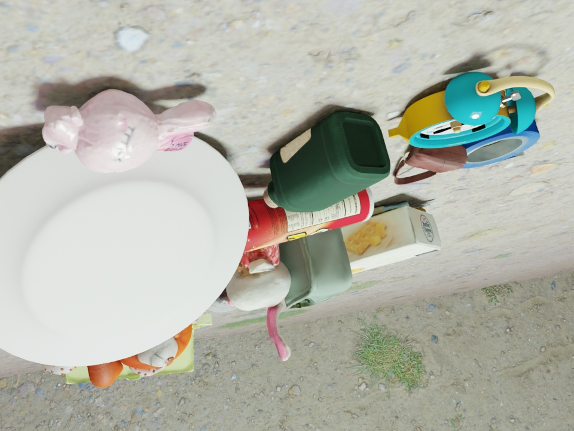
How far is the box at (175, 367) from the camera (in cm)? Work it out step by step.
Opposite edges: (65, 383), (211, 322)
Actual size ~ 22.2 cm
Apparent size = sqrt((211 - 65)**2 + (383 - 322)**2) = 158 px
Focal length ~ 550 px
Depth = focal length * actual size / apparent size = 550 * 22.2 / 158 = 77.3 cm
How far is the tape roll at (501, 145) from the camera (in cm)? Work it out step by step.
Opposite edges: (462, 167), (539, 137)
Actual size ~ 8.9 cm
Apparent size = sqrt((539 - 462)**2 + (167 - 137)**2) = 83 px
Depth = focal length * actual size / apparent size = 550 * 8.9 / 83 = 59.0 cm
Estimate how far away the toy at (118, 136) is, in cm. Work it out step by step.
Opposite edges: (45, 108), (202, 129)
Actual size ~ 10.8 cm
Apparent size = sqrt((202 - 45)**2 + (129 - 108)**2) = 158 px
Depth = focal length * actual size / apparent size = 550 * 10.8 / 158 = 37.6 cm
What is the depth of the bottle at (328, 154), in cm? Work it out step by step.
Opposite edges: (266, 194), (383, 135)
Actual size ~ 11.8 cm
Apparent size = sqrt((383 - 266)**2 + (194 - 135)**2) = 131 px
Depth = focal length * actual size / apparent size = 550 * 11.8 / 131 = 49.5 cm
